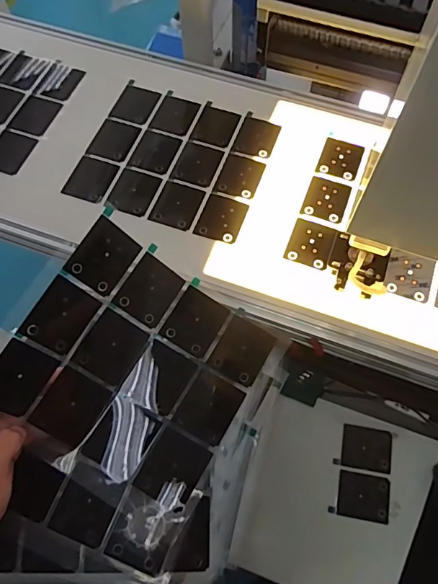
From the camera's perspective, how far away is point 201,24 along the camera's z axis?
71.5 cm

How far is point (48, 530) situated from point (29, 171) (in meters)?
0.441

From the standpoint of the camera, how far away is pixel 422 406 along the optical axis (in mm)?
610

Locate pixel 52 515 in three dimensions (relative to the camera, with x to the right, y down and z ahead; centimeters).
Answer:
(-16.1, 21.6, 42.6)

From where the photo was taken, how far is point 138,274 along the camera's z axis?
472 mm

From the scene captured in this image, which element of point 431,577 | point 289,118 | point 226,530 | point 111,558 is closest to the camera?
point 111,558

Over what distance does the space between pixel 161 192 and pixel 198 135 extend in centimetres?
10.7

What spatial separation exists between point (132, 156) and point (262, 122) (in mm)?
187

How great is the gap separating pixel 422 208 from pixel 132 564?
403 mm

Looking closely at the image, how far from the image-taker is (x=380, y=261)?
492 millimetres

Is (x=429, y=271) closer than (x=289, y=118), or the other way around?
(x=429, y=271)

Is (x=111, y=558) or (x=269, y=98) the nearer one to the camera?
(x=111, y=558)

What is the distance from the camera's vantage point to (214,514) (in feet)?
1.421

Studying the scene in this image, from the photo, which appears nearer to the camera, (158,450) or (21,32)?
(158,450)

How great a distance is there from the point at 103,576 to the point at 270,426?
0.234 m

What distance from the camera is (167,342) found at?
48.2 cm

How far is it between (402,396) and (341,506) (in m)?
0.171

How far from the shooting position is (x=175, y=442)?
0.447 m

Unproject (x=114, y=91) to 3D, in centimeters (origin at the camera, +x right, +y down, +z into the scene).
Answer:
(-15.1, -28.9, 66.3)

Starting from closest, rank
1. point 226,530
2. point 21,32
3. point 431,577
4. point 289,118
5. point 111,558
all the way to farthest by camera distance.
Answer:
1. point 111,558
2. point 226,530
3. point 431,577
4. point 289,118
5. point 21,32

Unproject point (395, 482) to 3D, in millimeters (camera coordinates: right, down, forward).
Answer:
(235, 253, 580)

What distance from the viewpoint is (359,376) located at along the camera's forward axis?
2.051ft

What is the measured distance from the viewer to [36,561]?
41.4 cm
